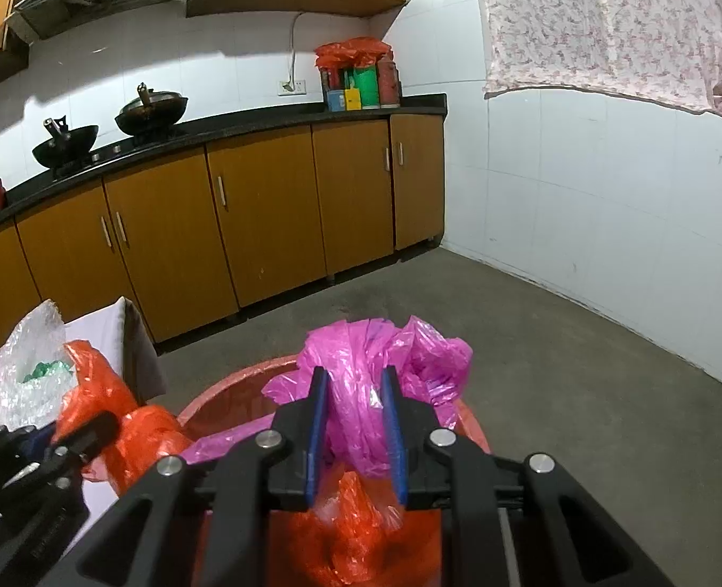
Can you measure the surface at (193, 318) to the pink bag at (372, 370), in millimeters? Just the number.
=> 1234
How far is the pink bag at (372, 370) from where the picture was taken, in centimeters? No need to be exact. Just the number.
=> 12
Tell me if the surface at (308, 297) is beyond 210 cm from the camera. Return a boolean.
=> false
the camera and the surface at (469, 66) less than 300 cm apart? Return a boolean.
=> true
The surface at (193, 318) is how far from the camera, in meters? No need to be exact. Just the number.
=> 1.16
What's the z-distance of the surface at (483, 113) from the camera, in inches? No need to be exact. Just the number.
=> 51
